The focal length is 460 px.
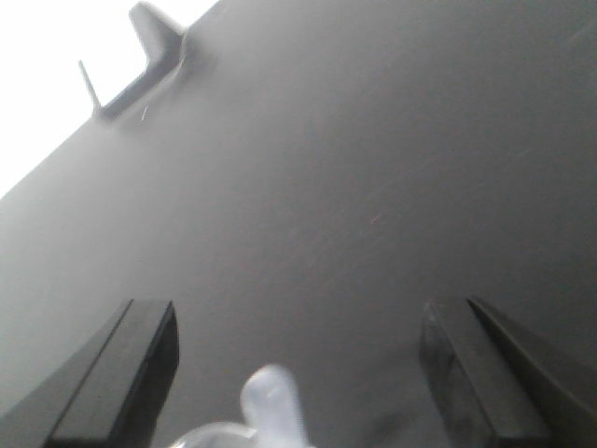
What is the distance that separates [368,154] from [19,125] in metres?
0.67

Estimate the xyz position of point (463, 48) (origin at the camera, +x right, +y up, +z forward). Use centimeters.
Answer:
(10.0, 9.9, 28.0)

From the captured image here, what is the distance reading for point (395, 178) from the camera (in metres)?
0.26

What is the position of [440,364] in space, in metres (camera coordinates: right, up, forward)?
(0.031, -0.034, 0.102)

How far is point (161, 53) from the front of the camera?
56.6 cm

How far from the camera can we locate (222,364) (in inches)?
10.99

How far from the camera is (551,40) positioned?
0.795ft

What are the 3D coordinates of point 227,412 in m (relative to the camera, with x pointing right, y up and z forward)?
(-0.040, -0.113, 0.259)

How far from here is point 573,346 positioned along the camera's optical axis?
170 mm

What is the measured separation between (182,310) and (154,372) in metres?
0.24

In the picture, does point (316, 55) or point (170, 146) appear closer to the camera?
point (316, 55)

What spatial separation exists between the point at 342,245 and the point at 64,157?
1.953 feet

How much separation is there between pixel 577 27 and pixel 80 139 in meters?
0.66

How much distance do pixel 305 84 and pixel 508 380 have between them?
0.32m

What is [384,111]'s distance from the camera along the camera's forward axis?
0.30 metres

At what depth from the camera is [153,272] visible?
38.1 cm

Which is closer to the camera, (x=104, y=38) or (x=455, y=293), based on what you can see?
(x=455, y=293)

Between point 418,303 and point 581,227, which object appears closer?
point 581,227

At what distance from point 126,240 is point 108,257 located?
0.03m

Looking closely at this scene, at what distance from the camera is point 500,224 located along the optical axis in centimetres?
21.0

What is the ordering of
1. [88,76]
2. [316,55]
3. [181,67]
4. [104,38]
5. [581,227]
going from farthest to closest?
[88,76] > [104,38] > [181,67] > [316,55] > [581,227]

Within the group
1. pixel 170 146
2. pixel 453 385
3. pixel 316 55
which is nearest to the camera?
pixel 453 385

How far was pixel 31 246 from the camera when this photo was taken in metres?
0.61
